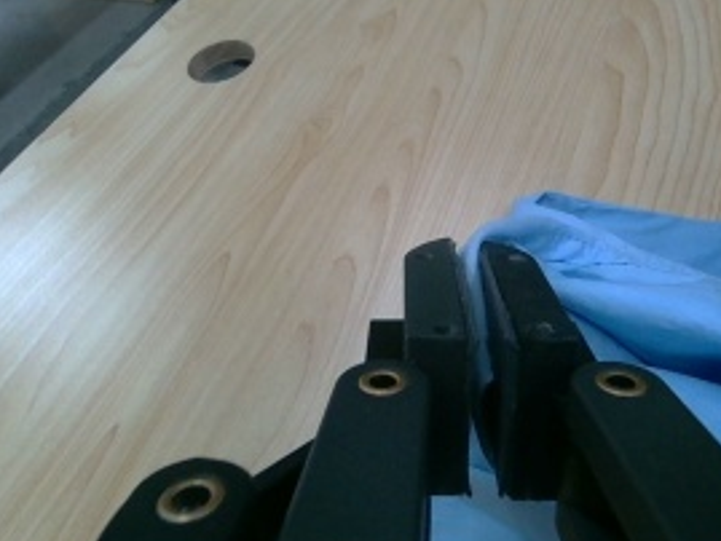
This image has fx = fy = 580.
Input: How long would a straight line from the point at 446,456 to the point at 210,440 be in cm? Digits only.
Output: 19.7
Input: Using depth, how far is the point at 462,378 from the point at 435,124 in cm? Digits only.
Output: 28.4
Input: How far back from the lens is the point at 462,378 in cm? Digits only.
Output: 7.8
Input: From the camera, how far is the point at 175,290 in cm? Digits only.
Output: 30.7
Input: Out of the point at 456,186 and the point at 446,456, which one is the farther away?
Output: point at 456,186
